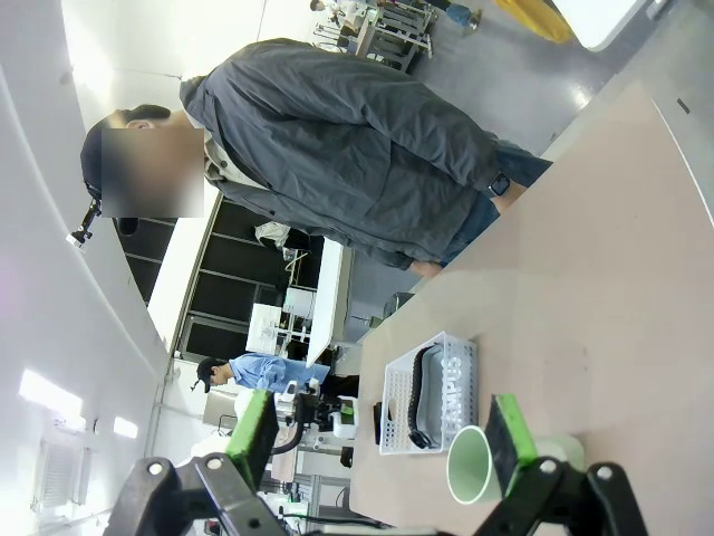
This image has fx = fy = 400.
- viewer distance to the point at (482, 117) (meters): 2.54
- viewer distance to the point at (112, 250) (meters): 3.09
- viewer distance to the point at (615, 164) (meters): 0.46
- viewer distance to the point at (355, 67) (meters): 0.66
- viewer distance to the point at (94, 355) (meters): 2.96
